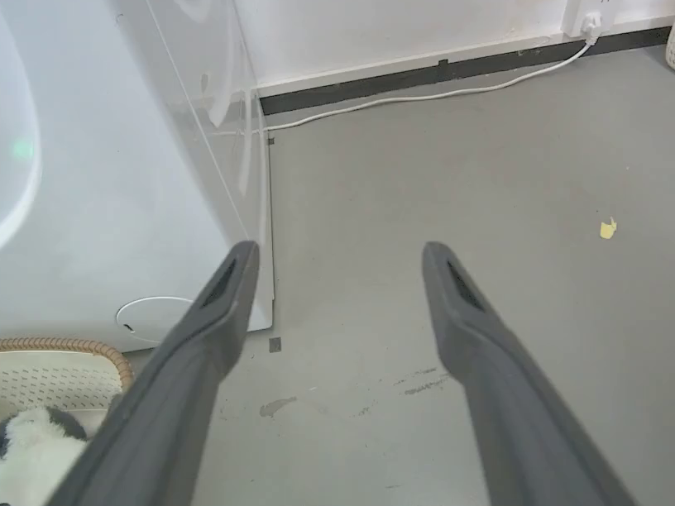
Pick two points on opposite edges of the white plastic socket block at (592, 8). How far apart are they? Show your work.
True size: about 9.9 cm
Edge pixels: (567, 3), (615, 14)
Apparent size = sqrt((615 - 567)^2 + (14 - 3)^2) = 49 px
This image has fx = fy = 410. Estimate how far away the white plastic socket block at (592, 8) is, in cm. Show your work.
Distance from the camera = focal length * true size / apparent size = 410 * 9.9 / 49 = 82.8 cm
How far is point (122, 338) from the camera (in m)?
0.490
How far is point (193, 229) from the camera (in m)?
0.363
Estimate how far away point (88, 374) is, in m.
0.434
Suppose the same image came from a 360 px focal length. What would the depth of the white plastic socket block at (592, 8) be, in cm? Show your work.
Distance from the camera = focal length * true size / apparent size = 360 * 9.9 / 49 = 72.7 cm
